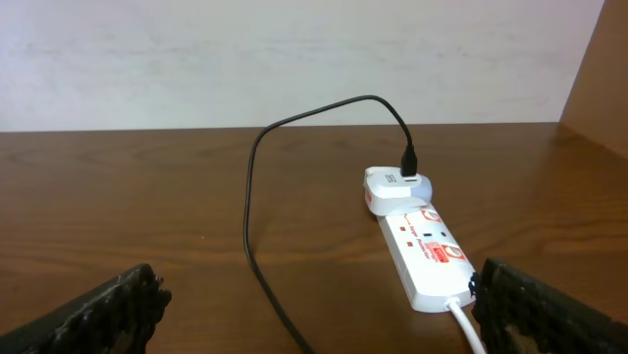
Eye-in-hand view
After rotating the frame by 180°, which direction from the charger @ (247, 197), right or left, would you look to find the socket @ (422, 250)?
Left.

If a tape measure were stretched from the charger @ (247, 197) to the socket @ (422, 250), which way would it unroll in the image, right or left?
Right.

